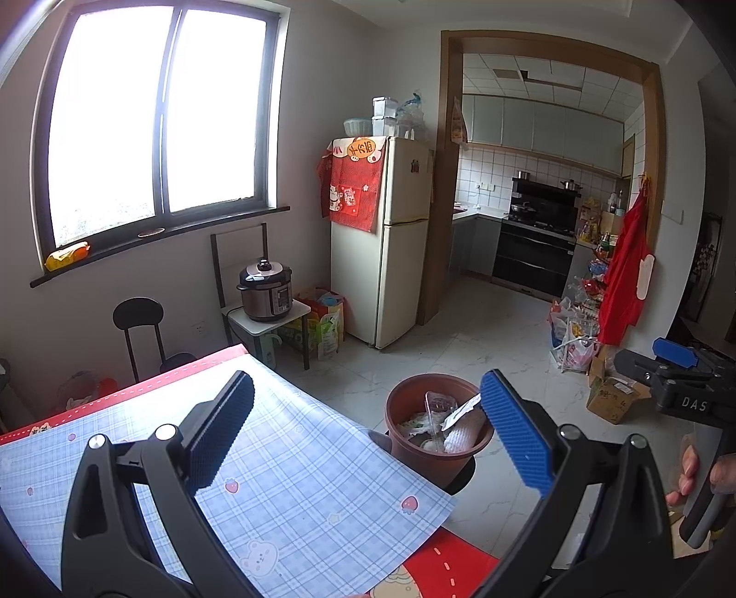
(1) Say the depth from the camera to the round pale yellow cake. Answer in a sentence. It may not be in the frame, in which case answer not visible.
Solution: not visible
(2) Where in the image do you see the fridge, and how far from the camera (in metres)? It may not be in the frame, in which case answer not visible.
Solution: (391, 239), 1.6 metres
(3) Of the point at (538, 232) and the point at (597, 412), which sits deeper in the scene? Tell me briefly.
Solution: Farther: the point at (538, 232)
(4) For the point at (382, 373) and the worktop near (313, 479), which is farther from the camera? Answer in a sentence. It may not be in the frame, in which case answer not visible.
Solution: The point at (382, 373) lies farther out.
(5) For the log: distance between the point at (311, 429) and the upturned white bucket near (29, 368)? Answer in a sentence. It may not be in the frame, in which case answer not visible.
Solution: not visible
